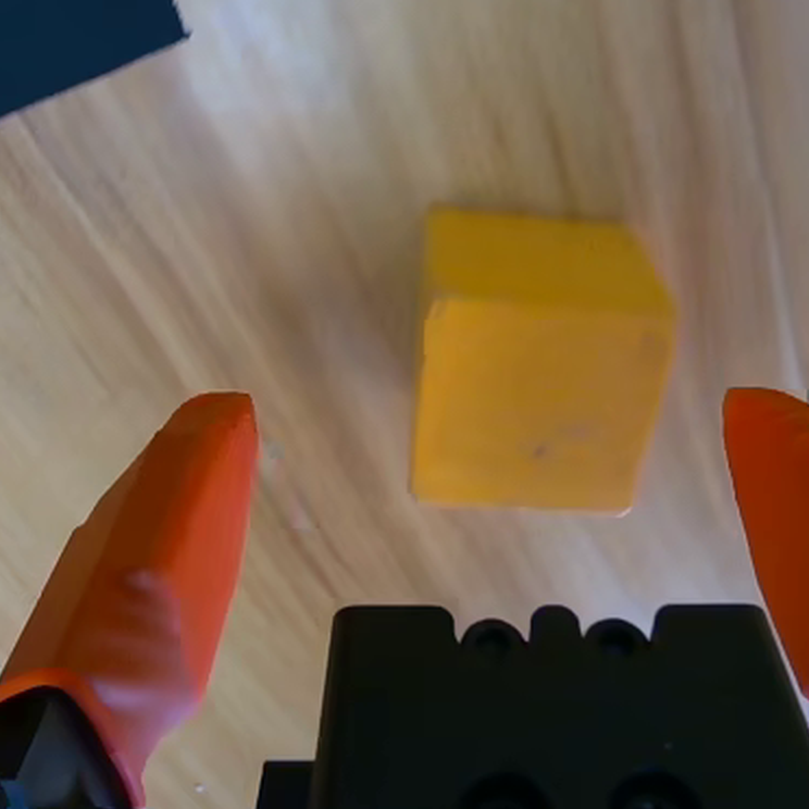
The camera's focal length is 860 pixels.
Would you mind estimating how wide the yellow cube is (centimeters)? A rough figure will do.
4 cm
